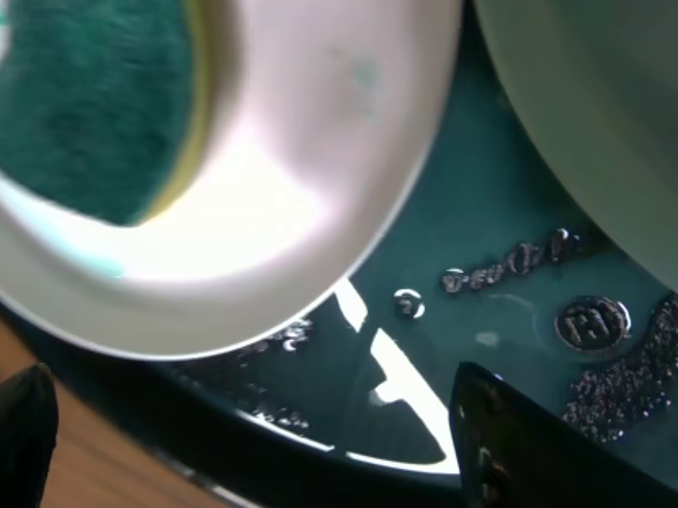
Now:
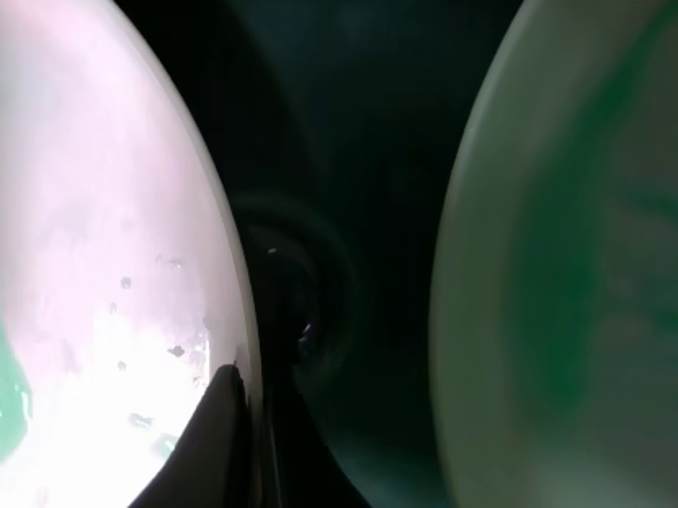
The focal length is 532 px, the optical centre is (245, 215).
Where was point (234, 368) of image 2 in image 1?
on the gripper
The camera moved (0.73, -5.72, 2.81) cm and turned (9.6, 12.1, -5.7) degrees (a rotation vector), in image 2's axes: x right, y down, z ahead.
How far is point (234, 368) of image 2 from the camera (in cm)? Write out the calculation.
Match in image 1: it moves with the camera, so can't triangulate
Depth by eye: about 8.9 cm
